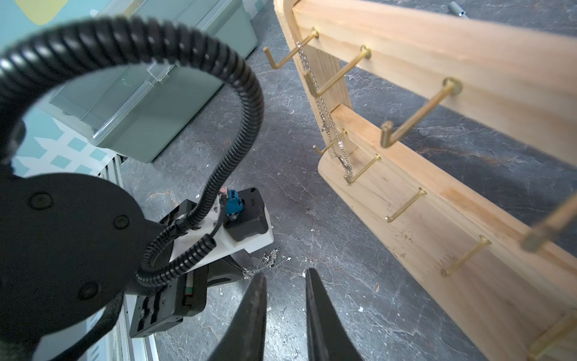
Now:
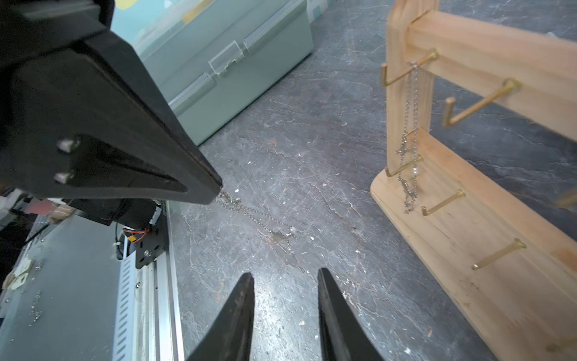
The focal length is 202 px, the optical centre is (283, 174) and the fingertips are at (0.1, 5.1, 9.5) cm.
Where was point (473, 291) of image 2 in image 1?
[407, 243]
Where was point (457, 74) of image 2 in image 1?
[335, 48]
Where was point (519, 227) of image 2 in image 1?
[418, 176]
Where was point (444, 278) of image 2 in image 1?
[384, 237]
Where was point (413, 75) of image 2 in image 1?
[301, 54]
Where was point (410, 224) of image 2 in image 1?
[353, 195]
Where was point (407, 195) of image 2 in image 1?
[345, 168]
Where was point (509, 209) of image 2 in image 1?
[410, 163]
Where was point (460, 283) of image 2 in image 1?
[396, 238]
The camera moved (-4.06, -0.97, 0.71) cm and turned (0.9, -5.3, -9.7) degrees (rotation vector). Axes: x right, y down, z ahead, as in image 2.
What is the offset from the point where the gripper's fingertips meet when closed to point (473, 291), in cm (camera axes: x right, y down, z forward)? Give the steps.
Match in image 1: (407, 243)
Lens distortion: small
Corrected for the turn = (407, 243) rotated by (-0.9, 5.3, 9.7) degrees = (420, 274)
Parallax in x = 420 - 473 = -53 px
Pixels from centre = 420 - 283 = 137 px
Depth = (focal length × move right - pixels from centre × move ahead) / parallax = (202 × (-4.06) - 137 × 0.71) / (-53) = (-820.12 - 97.27) / (-53) = -917.39 / (-53) = 17.3 cm
Right of the camera ≈ 16.3 cm
Down from the camera ≈ 9.4 cm
From the fingertips = (right, down, depth) - fingertips = (16.3, 9.4, 17.3) - (0.1, 5.1, 9.5) = (16.2, 4.3, 7.8) cm
Would the fingertips close on that exact spot? no
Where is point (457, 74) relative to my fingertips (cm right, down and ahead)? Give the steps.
Match in image 1: (335, 48)
Lens distortion: small
Corrected for the turn = (335, 48) rotated by (-0.9, 5.3, 9.7) degrees = (376, 61)
Parallax in x = 376 - 457 = -81 px
Pixels from centre = 376 - 283 = 93 px
Depth = (focal length × move right - pixels from centre × move ahead) / parallax = (202 × (-4.06) - 93 × 0.71) / (-81) = (-820.12 - 66.03) / (-81) = -886.15 / (-81) = 10.9 cm
Right of the camera ≈ 9.4 cm
Down from the camera ≈ -5.0 cm
From the fingertips = (right, down, depth) - fingertips = (9.4, -5.0, 10.9) - (0.1, 5.1, 9.5) = (9.3, -10.1, 1.4) cm
Would the fingertips close on that exact spot? no
